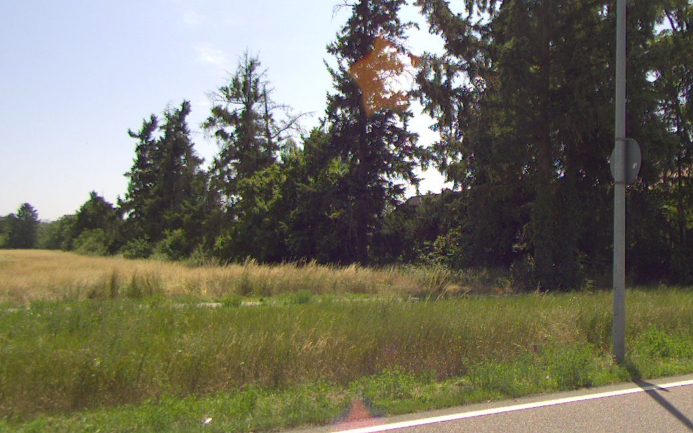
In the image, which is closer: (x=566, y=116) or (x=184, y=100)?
(x=566, y=116)

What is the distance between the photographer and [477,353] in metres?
8.06

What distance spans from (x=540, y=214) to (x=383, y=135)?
56.9 ft

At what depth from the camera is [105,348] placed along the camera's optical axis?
6740 mm

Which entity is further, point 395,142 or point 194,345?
point 395,142

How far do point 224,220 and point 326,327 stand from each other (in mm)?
43550

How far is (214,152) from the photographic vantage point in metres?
58.1

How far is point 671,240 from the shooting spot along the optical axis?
1195 inches

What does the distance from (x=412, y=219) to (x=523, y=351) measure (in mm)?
34632

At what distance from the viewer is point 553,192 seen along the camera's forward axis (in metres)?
25.8

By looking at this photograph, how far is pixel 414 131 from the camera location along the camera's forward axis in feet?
137

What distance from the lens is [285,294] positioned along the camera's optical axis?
19986 millimetres

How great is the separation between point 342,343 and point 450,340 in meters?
1.43

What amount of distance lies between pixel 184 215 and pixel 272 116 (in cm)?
1764

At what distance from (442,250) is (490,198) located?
10.7m

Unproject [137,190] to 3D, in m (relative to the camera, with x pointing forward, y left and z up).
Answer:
(82.15, 26.56, 3.17)

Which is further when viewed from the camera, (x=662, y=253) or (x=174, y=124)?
(x=174, y=124)

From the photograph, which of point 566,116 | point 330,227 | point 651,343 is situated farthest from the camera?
point 330,227

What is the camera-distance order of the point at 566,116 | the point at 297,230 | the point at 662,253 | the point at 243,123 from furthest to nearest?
the point at 243,123, the point at 297,230, the point at 662,253, the point at 566,116

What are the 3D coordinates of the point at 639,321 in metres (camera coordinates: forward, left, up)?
(9.65, -4.74, -1.63)

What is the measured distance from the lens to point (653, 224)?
3008 cm

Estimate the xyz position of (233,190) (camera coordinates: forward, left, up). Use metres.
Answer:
(50.84, 9.00, 2.01)

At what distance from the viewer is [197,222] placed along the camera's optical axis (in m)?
66.1
